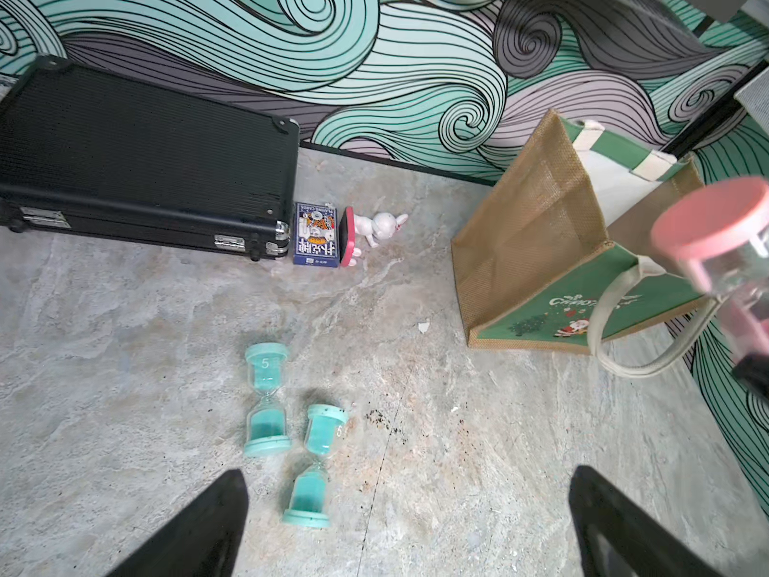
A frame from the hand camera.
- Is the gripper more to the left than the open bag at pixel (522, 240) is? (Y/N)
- Y
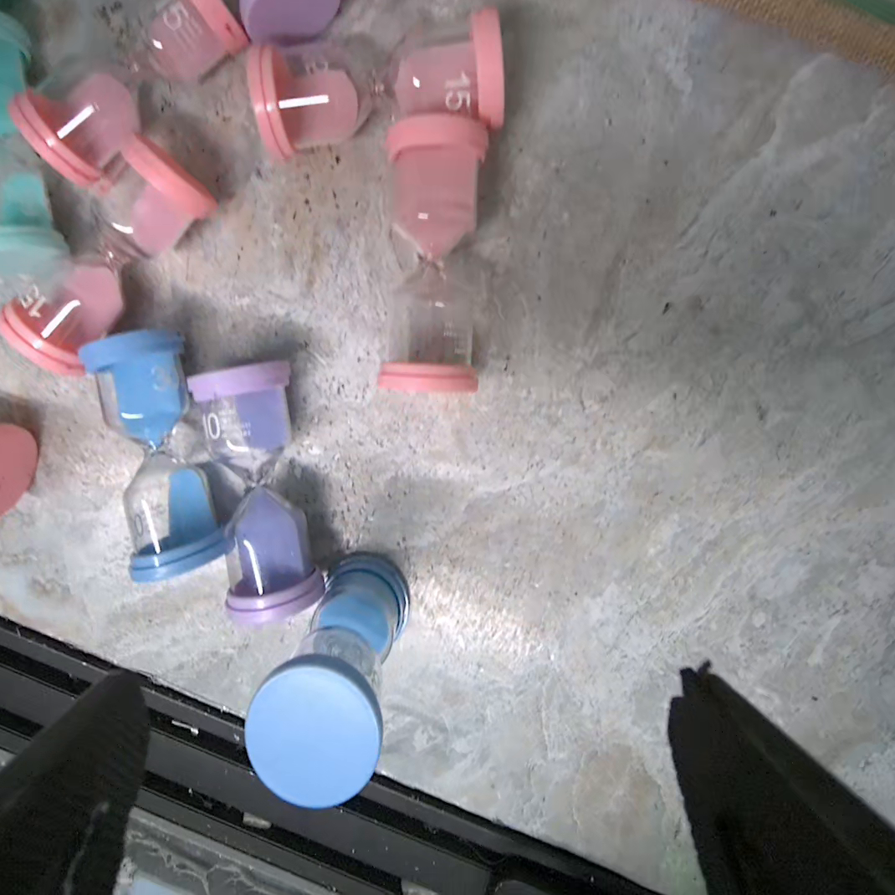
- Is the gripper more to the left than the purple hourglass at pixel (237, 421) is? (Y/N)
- N
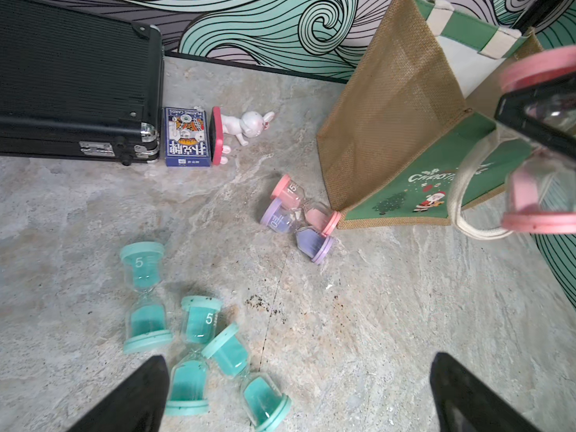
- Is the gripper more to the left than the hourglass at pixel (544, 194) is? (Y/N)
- Y
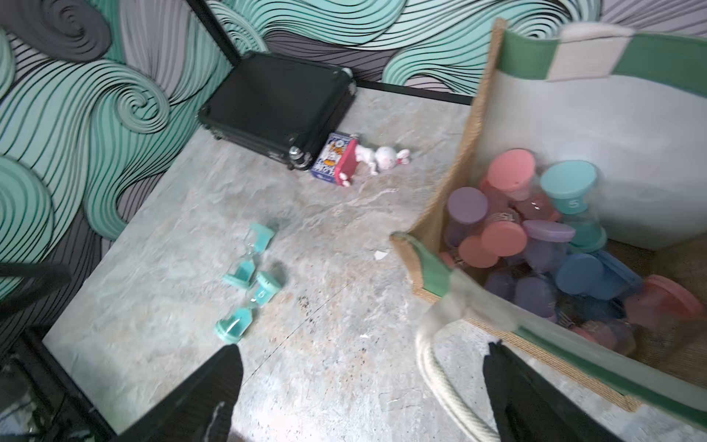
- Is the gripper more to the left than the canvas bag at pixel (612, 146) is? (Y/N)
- Y
